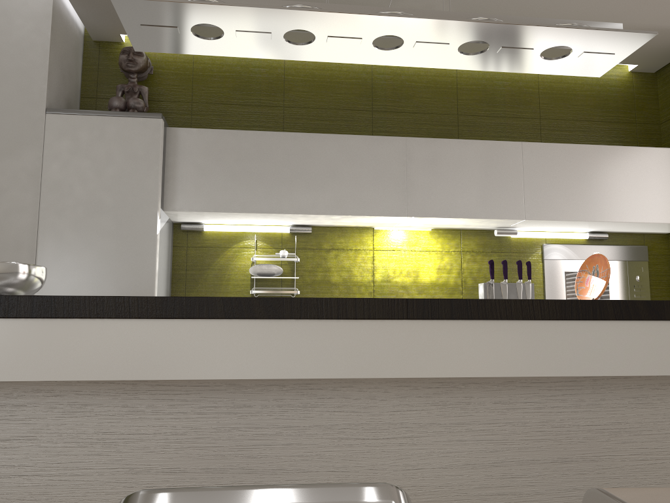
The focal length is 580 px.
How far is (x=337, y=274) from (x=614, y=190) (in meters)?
1.59

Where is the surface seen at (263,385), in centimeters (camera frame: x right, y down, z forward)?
(-20, 37, 159)

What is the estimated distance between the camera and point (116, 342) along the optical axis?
4.46 feet

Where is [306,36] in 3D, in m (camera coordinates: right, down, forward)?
(-0.16, -1.20, 3.23)

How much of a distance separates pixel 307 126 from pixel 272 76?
1.18 feet

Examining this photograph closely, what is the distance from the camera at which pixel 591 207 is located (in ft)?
10.3

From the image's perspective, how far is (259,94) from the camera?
3358 mm

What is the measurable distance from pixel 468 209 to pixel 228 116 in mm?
1445

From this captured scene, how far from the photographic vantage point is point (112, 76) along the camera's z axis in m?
3.27

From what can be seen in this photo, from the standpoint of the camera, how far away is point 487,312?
1470mm

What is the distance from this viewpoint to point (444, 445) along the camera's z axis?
1.62 meters

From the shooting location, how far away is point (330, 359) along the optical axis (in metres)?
1.41

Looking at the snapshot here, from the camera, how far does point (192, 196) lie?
9.52ft

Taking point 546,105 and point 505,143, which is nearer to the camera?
point 505,143

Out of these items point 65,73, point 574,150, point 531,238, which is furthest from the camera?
point 531,238

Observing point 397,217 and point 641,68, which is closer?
point 397,217

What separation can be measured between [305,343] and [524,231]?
2.38 m

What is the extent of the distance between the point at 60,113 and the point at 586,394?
8.28 feet

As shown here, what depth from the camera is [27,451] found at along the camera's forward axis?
149 cm

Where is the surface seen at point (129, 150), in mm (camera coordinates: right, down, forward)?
(-980, -481, 2763)

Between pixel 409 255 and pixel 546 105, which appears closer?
pixel 409 255

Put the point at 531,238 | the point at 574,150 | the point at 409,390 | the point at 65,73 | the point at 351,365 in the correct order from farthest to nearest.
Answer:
the point at 531,238 > the point at 574,150 > the point at 65,73 > the point at 409,390 > the point at 351,365

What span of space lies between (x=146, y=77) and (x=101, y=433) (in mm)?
2296
